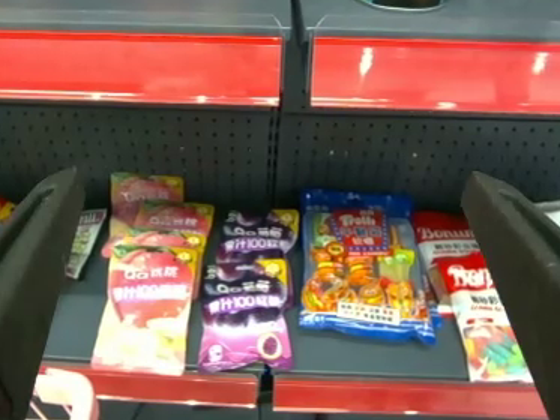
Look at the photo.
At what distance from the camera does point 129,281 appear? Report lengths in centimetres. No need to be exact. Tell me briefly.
In this image, the depth of point 129,281 is roughly 60 cm.

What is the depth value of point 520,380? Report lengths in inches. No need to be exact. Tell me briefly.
The depth of point 520,380 is 23 in.

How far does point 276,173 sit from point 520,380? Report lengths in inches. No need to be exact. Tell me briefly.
The 3D distance between point 520,380 and point 276,173 comes to 16 in.

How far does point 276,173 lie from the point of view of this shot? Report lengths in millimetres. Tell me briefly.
Point 276,173 sits 733 mm from the camera.

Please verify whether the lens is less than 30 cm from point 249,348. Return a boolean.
false

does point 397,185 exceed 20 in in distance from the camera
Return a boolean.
true

